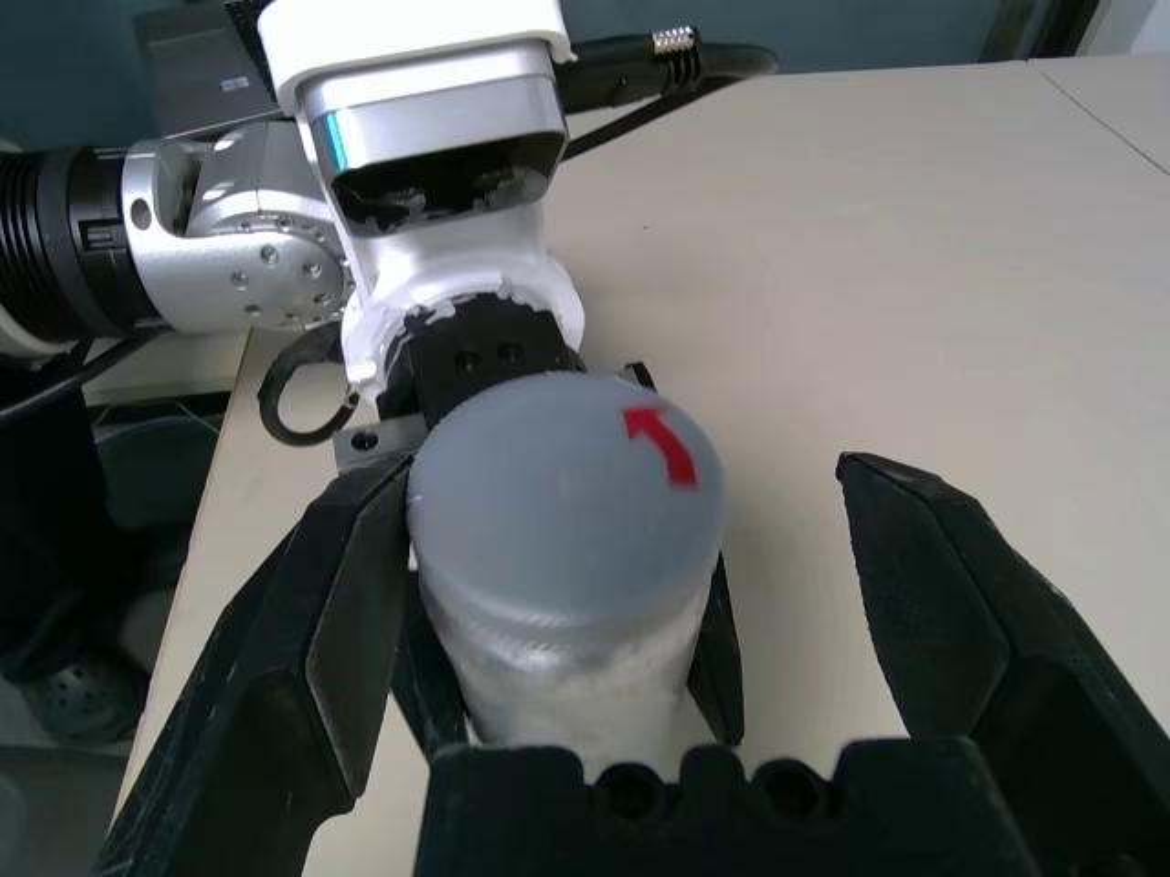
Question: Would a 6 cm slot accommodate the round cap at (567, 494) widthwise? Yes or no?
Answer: yes

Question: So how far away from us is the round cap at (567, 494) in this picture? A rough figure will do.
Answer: approx. 11 cm

